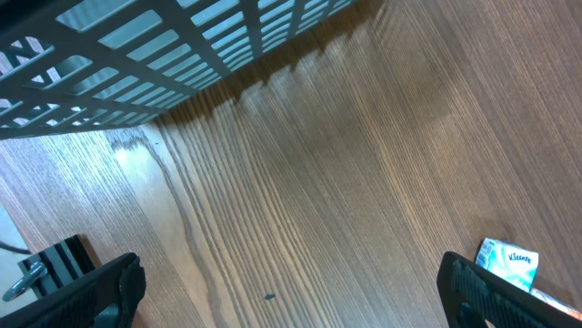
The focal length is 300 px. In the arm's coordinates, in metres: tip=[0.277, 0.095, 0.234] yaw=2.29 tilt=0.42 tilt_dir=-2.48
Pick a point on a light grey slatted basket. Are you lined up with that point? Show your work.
Light grey slatted basket: pixel (107, 59)
Going straight down, the gripper lands at: (285, 187)
Gap right in the image ~ -0.085 m
Gap up in the image ~ 0.081 m
Image right, in the arm's axes = (cos(yaw), sin(yaw)) = (cos(2.29), sin(2.29)) = (-0.659, 0.752)
Image up, in the arm's axes = (-sin(yaw), cos(yaw)) = (-0.752, -0.659)
Move = gap right * image right + gap up * image up = -0.085 * (-0.659, 0.752) + 0.081 * (-0.752, -0.659) = (-0.005, -0.117) m
New position = tip + move = (0.277, 0.095) + (-0.005, -0.117) = (0.272, -0.022) m
Distance to move = sqrt((-0.005)**2 + (-0.117)**2) = 0.117 m
Lined up (within 0.02 m)? 0.117 >= 0.02, so no
